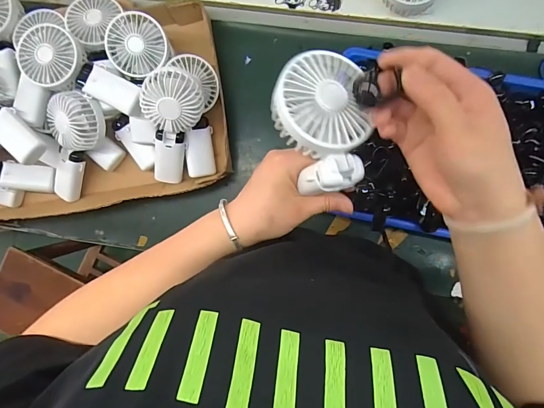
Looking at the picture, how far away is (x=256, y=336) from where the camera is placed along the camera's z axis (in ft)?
0.68

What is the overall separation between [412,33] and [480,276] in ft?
1.39

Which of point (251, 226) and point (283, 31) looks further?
point (283, 31)

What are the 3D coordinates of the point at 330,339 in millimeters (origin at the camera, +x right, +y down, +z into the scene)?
(35, 80, 211)

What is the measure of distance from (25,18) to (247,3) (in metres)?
0.35

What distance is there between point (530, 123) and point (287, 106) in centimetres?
42.6

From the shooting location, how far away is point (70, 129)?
20.55 inches

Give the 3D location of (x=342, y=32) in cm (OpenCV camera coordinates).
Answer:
(11.4, -27.6, 56.9)

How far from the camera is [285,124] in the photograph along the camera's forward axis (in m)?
0.29

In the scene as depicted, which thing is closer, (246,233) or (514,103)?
(246,233)

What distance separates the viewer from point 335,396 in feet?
0.62

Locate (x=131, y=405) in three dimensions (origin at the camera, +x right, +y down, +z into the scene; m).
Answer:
(-0.067, 0.096, 0.169)

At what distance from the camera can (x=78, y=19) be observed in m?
0.54

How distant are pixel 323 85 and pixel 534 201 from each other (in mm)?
180

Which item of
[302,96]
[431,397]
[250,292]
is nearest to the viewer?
[431,397]

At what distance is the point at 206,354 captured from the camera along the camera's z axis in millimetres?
194

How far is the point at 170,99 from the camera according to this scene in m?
0.48

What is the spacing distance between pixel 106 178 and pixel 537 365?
61.3 cm

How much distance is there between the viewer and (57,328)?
30.8 cm

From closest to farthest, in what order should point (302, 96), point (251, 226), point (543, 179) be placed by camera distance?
point (302, 96), point (251, 226), point (543, 179)

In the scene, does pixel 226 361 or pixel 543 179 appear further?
pixel 543 179

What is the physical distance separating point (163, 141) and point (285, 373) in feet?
1.39

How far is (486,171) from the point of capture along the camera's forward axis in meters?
0.25
